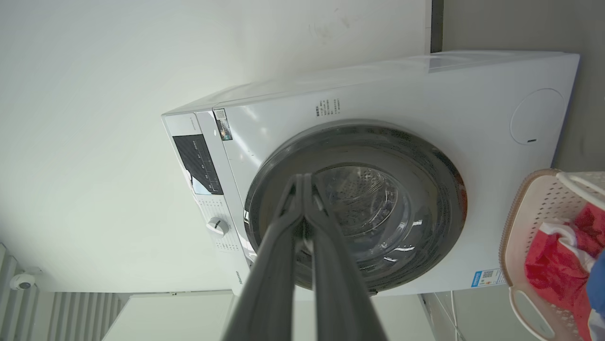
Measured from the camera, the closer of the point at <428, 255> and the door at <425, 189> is the door at <425, 189>.
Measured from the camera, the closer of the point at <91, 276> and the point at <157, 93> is the point at <157, 93>.
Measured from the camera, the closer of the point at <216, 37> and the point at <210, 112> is the point at <210, 112>.
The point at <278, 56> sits 952 mm from the camera.
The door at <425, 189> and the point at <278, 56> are 778 mm apart.
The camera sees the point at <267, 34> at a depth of 919 mm.
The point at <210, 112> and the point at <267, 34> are 620 mm apart.
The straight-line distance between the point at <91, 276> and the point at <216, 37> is 1845 mm.
